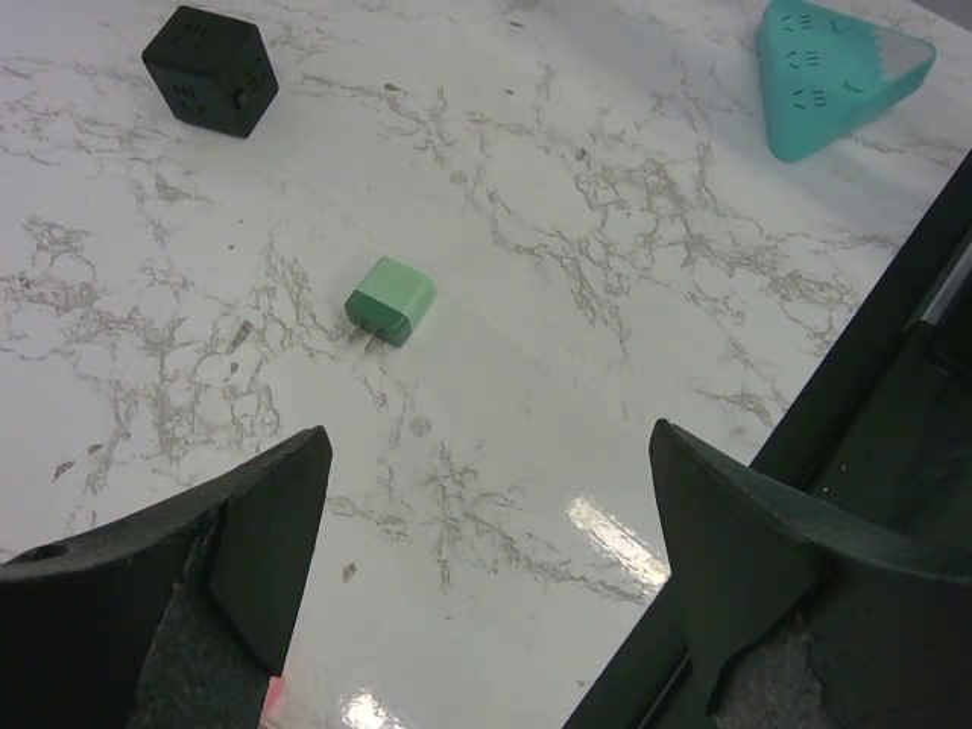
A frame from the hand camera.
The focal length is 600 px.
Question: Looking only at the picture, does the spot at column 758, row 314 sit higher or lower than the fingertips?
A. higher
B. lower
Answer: A.

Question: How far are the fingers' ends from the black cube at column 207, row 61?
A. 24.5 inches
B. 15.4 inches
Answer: B.

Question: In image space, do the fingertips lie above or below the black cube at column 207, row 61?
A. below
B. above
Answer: A.

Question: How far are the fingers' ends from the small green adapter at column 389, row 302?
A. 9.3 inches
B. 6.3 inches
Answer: A.

